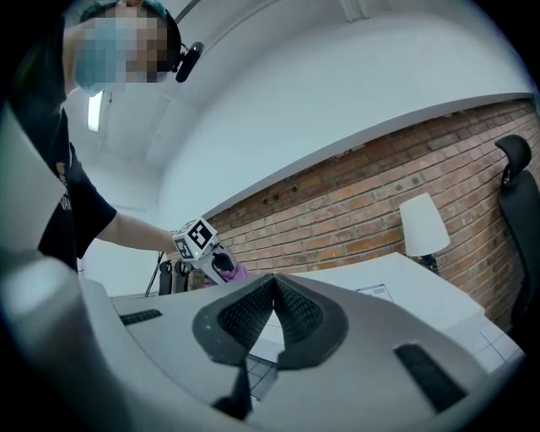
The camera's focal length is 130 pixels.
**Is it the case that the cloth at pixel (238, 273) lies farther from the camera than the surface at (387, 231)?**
No

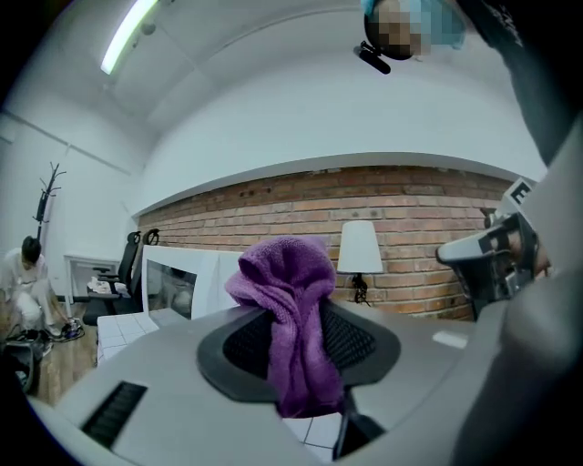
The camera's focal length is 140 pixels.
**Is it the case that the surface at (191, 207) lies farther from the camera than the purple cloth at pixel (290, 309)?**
Yes

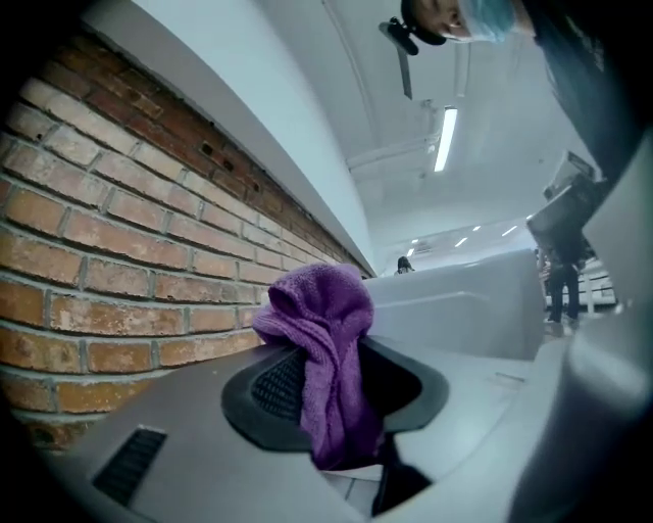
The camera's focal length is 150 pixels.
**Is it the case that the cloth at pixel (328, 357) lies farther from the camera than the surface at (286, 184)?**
No

